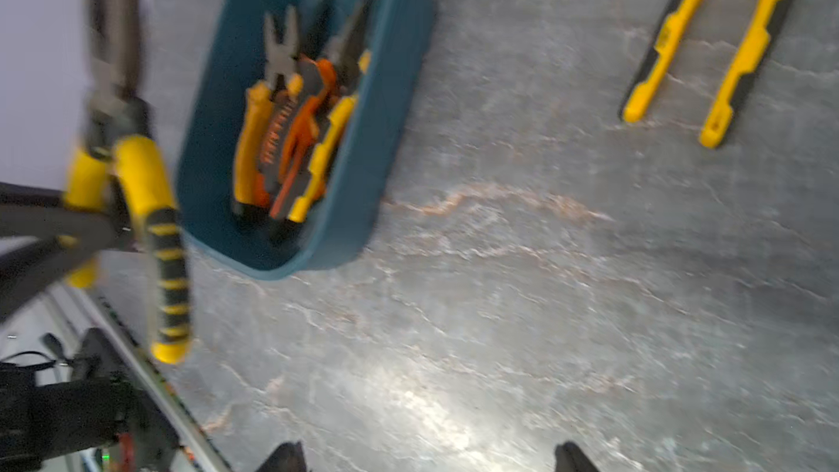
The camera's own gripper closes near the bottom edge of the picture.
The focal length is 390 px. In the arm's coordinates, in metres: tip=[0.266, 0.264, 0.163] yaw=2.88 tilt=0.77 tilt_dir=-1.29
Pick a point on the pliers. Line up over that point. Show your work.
Pliers: pixel (761, 27)
Going straight down, the gripper lands at: (542, 381)
Gap right in the picture ≈ 0.114 m
Gap up in the picture ≈ 0.163 m
Picture right, in the arm's axes = (cos(yaw), sin(yaw)) = (cos(2.88), sin(2.88)) = (-0.966, 0.259)
Picture up, in the arm's axes = (-sin(yaw), cos(yaw)) = (-0.259, -0.966)
Move = gap right × picture right + gap up × picture up = 0.114 × (-0.966, 0.259) + 0.163 × (-0.259, -0.966) = (-0.152, -0.128) m
Goal = tip + move = (0.266, 0.264) + (-0.152, -0.128) = (0.114, 0.136) m
Length of the move = √((-0.152)² + (-0.128)²) = 0.199 m
Lined up to begin with (within 0.02 m)? 0.199 ≥ 0.02, so no
